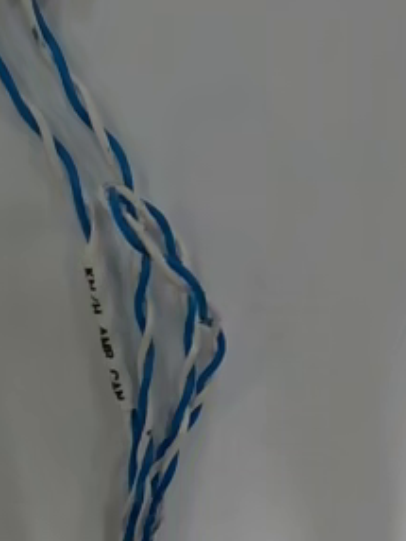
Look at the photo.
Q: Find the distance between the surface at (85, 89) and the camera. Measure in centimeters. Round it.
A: 9 cm
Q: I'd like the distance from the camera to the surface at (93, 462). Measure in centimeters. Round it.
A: 11 cm
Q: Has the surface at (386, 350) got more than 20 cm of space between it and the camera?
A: no
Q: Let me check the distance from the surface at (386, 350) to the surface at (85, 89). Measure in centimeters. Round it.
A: 5 cm
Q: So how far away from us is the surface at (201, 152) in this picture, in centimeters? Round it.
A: 10 cm
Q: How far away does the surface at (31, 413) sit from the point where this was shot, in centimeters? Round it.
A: 10 cm
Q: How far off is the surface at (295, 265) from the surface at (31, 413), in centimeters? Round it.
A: 4 cm
